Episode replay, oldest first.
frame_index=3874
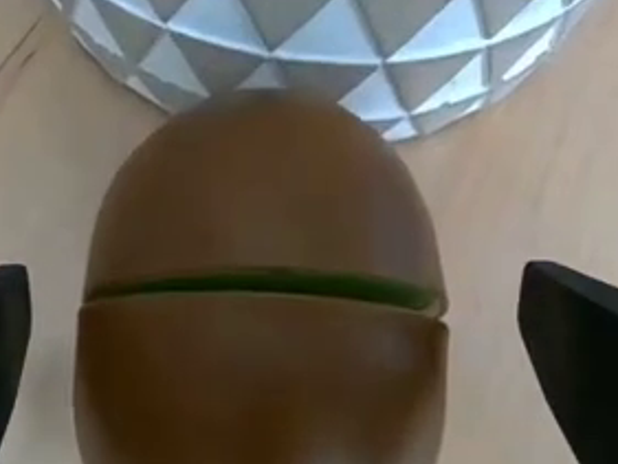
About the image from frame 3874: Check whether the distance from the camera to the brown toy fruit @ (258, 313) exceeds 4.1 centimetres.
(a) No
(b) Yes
b

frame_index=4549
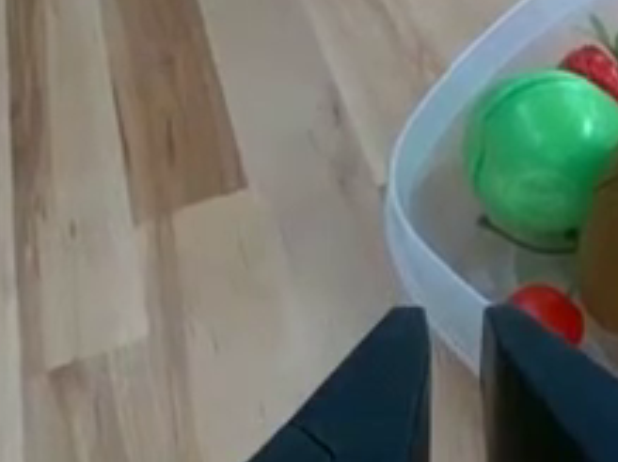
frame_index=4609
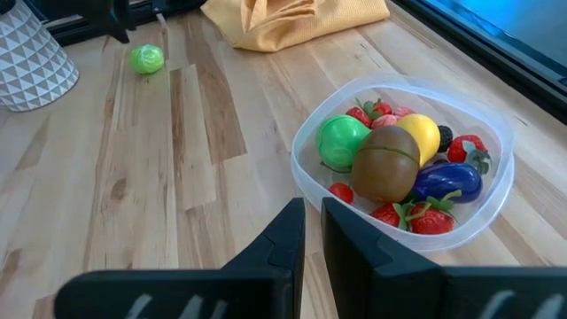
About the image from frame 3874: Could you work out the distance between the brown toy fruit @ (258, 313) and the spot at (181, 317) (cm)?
0.9 centimetres

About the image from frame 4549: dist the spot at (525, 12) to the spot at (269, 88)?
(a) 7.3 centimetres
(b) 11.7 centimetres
b

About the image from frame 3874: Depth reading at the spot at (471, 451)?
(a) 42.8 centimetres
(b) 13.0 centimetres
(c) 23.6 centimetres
b

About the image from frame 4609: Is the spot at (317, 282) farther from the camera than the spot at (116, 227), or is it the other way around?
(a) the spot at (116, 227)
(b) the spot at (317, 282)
a

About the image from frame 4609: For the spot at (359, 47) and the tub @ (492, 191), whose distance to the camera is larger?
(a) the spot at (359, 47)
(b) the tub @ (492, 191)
a

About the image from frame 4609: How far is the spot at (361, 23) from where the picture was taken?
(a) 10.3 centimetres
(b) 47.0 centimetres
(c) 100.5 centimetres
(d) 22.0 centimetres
b

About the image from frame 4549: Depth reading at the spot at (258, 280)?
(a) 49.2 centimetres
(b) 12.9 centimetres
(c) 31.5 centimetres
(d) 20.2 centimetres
c

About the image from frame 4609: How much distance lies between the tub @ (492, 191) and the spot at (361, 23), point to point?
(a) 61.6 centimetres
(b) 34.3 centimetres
b

